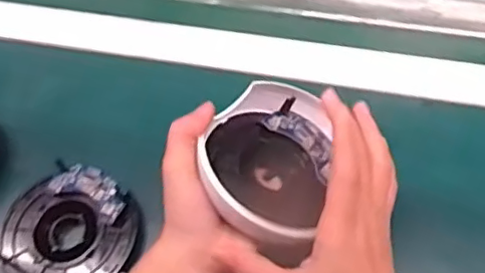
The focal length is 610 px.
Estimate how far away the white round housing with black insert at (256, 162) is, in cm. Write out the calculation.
Edge pixels: (276, 81), (276, 264)
Physical span ≈ 13.5 cm
Apparent span = 264 − 81 = 183 px
Distance = focal length × physical span / apparent span = 610 × 13.5 / 183 = 45.0 cm
